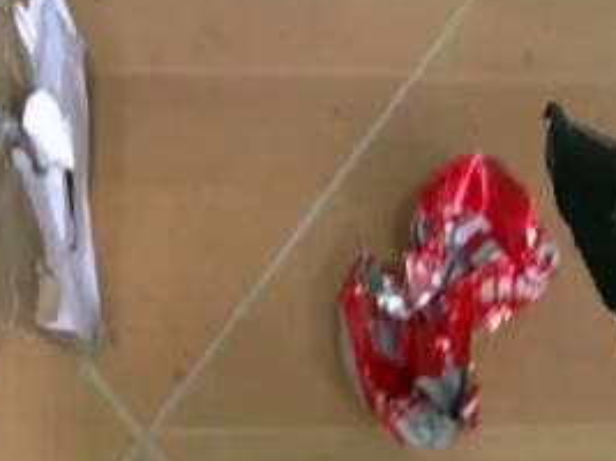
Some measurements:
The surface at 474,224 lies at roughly 34.2 cm from the camera.
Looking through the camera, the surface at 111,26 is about 38.8 cm away.
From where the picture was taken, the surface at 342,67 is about 40.4 cm away.
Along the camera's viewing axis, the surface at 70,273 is 29.8 cm out.
